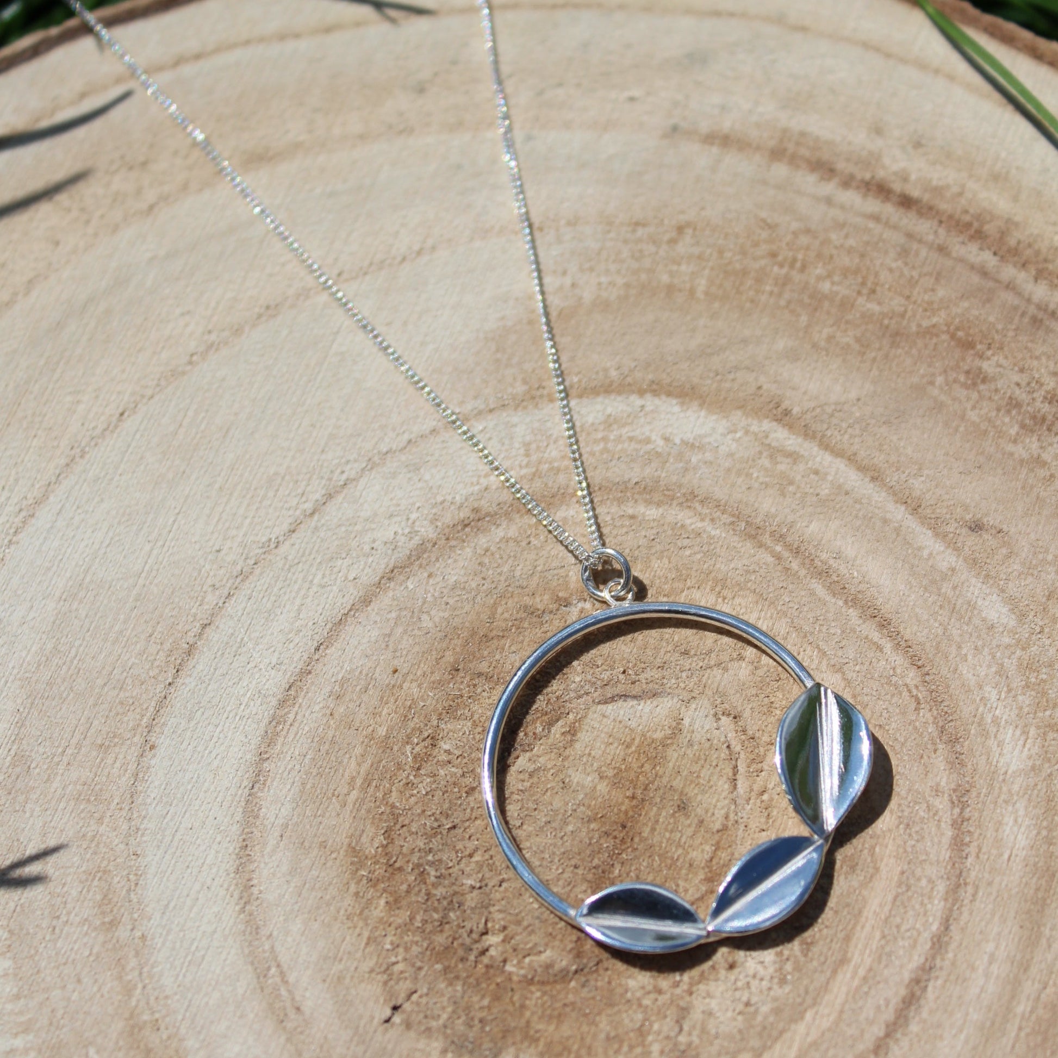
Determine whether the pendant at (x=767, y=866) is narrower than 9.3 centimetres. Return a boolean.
True
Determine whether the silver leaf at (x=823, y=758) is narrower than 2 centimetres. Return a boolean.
True
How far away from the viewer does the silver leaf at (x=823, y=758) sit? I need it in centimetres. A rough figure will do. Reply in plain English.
Approximately 16 centimetres.
